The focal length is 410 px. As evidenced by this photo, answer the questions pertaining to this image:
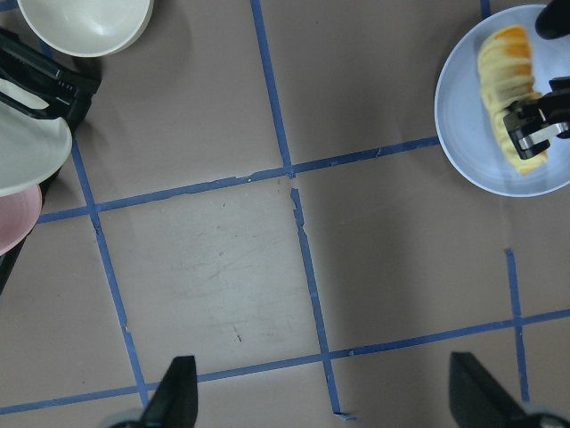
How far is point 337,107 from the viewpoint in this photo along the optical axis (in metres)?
0.470

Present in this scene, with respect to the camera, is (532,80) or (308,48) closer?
(532,80)

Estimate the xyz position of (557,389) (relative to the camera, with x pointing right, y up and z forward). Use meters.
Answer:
(0.347, -0.222, 0.527)

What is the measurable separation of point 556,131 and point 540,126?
0.021 m

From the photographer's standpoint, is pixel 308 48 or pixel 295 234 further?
pixel 295 234

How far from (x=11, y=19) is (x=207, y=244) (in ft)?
1.099

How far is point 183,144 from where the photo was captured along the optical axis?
0.481 metres

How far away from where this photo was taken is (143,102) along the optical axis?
1.551 ft

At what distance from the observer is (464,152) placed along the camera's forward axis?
468 mm

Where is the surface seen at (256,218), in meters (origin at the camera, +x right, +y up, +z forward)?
(-0.036, -0.004, 0.495)

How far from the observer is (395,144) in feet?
1.563

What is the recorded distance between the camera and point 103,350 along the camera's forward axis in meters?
0.528

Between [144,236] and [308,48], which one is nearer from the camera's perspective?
[308,48]

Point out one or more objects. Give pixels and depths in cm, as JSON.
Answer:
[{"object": "plate", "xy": [462, 133], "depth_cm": 46.6}]

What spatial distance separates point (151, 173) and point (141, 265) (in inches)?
4.50

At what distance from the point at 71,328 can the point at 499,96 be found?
0.560 metres

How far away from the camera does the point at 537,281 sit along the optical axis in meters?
0.502

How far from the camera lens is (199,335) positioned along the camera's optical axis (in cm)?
52.2
